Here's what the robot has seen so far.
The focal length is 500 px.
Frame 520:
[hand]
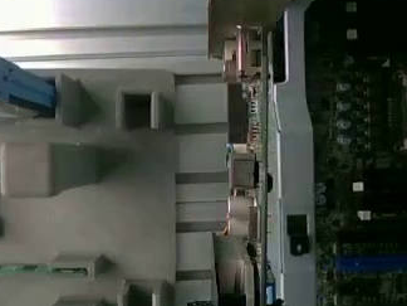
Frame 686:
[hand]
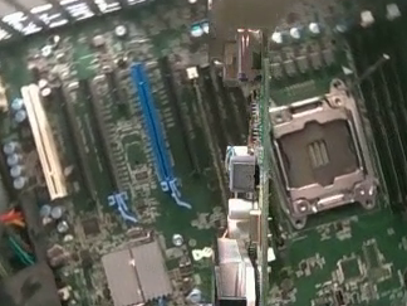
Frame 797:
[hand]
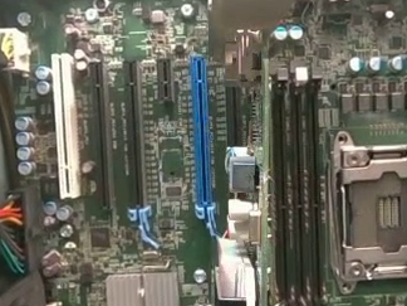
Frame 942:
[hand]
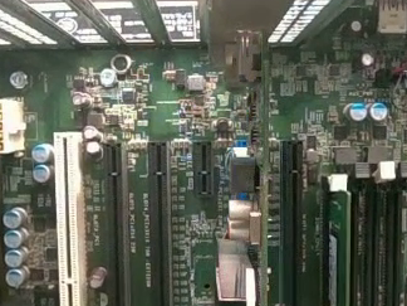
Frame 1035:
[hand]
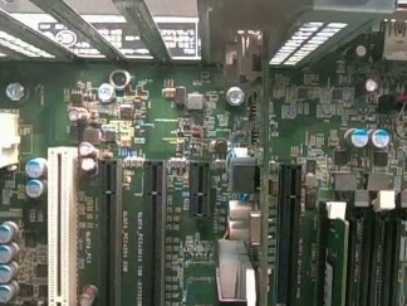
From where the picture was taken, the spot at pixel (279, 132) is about 22.7 centimetres away.
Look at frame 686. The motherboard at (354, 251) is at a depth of 37.6 centimetres.
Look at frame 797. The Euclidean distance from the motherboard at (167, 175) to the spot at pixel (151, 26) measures 9.3 centimetres.
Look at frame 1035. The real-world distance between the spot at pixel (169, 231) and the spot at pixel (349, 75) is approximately 10.9 centimetres.
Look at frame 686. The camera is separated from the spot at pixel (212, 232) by 37.8 centimetres.
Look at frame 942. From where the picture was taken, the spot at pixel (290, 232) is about 23.0 centimetres away.
